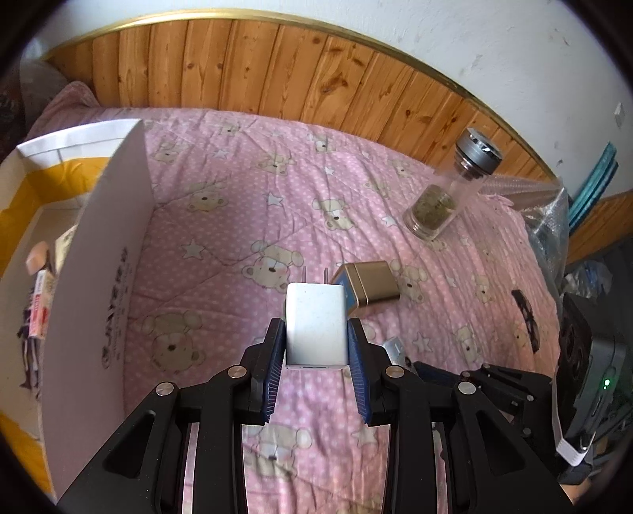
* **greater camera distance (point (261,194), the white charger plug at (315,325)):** point (261,194)
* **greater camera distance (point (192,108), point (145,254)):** point (192,108)
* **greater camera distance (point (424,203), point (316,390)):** point (424,203)
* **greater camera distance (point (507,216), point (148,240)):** point (507,216)
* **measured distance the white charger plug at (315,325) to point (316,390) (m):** 0.122
